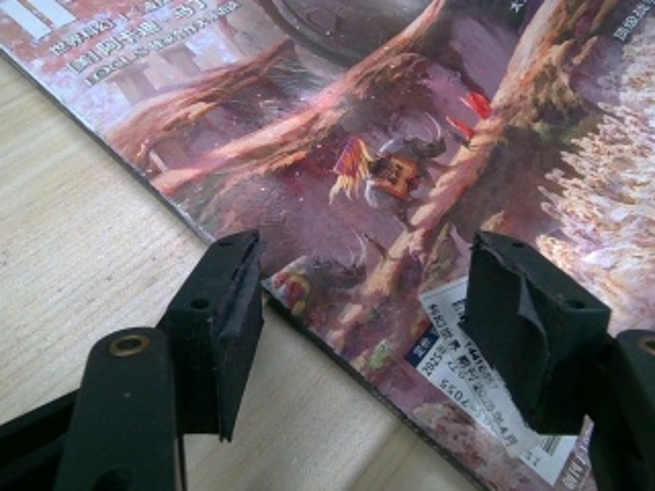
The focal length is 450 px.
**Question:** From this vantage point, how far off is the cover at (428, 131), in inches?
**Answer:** roughly 5.4 in

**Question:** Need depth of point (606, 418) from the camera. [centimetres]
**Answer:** roughly 6.3 cm

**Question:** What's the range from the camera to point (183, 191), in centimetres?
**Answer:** roughly 12.1 cm

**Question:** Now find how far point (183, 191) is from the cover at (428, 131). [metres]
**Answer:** roughly 0.075 m

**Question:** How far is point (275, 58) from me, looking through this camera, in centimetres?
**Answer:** roughly 14.5 cm

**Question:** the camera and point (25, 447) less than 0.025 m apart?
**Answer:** no

